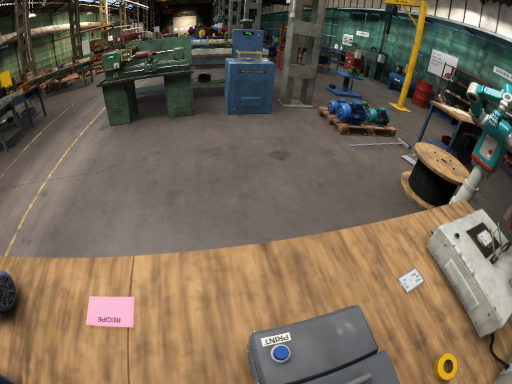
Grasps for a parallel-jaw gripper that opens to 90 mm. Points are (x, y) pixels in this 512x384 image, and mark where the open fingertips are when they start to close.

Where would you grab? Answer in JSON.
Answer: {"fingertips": [[268, 341], [293, 364]]}

